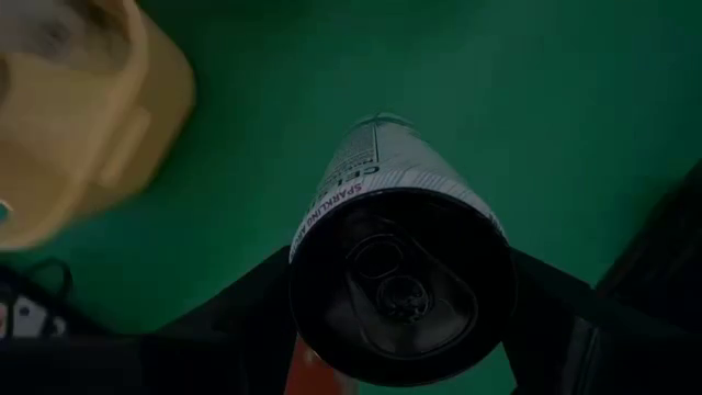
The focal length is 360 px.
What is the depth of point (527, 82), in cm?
31.6
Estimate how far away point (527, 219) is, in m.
0.329
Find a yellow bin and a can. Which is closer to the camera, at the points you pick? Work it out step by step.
Yellow bin: at (108, 140), depth ≈ 22.4 cm
Can: at (403, 278), depth ≈ 8.4 cm
Comparison: 8.4 < 22.4
Closer to the camera: can
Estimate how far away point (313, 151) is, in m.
0.321
